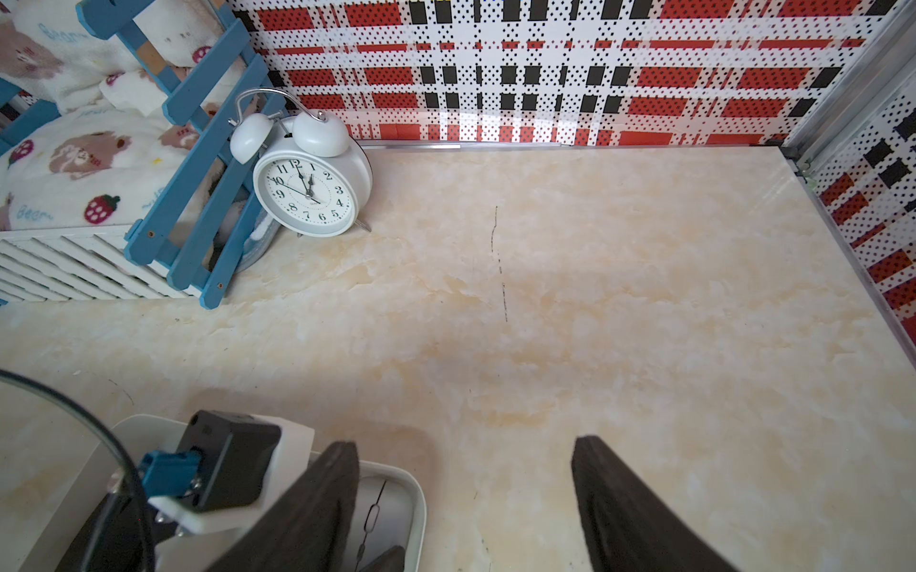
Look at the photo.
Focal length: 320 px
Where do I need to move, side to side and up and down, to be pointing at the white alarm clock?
Left 15.1 centimetres, up 3.6 centimetres

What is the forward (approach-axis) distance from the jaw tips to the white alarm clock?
About 27.3 centimetres

